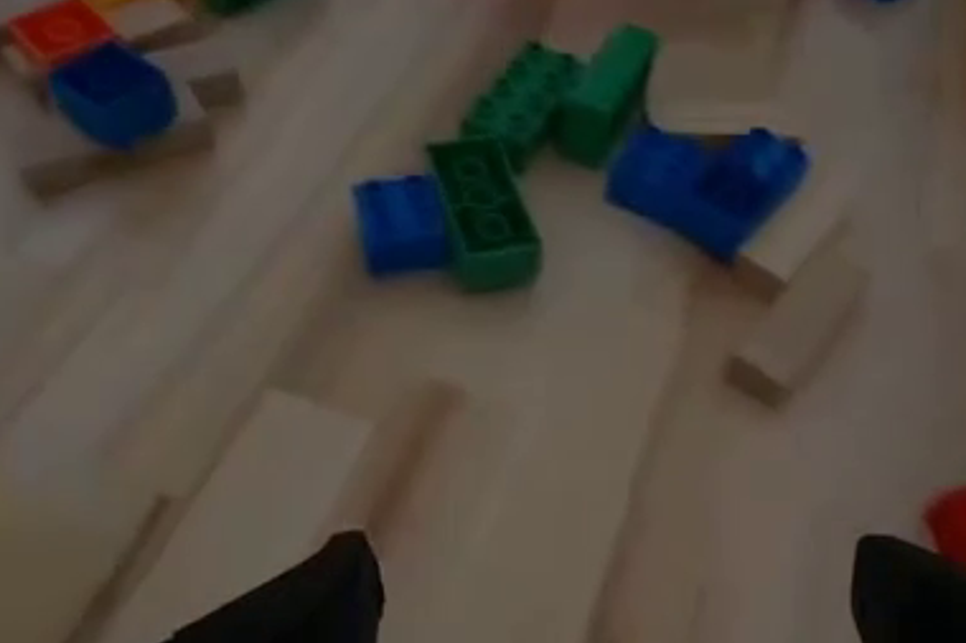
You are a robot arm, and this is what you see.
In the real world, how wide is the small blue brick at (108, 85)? 3.9cm
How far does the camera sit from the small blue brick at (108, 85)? 31.1cm
